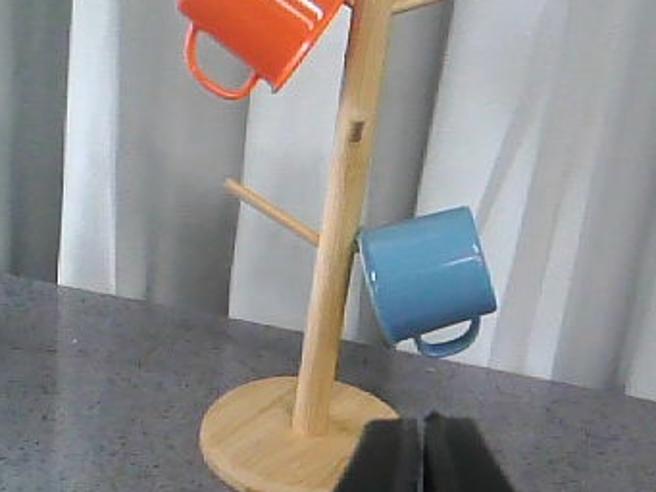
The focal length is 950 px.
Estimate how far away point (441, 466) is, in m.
0.10
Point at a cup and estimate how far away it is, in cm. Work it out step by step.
Pixel: (426, 266)
Opposite edges: (372, 301), (488, 272)
Apparent size = √((488 - 372)² + (301 - 272)²) = 120 px
True size ≈ 6.8 cm
Depth = focal length × true size / apparent size = 950 × 6.8 / 120 = 53.8 cm
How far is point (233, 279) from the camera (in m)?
0.75
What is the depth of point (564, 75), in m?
0.64
